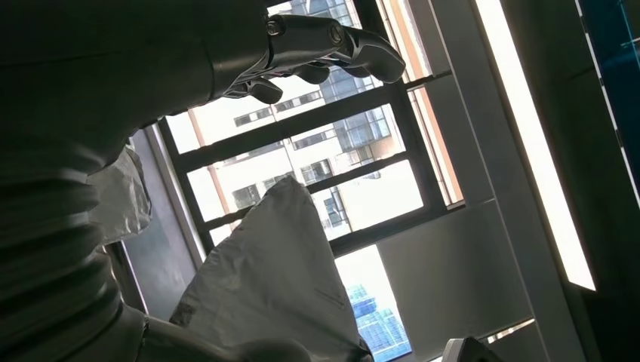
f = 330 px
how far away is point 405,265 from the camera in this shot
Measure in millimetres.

Looks like 2688 millimetres.

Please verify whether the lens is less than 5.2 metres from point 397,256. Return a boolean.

True

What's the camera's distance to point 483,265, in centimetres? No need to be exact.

I'd estimate 268 centimetres.

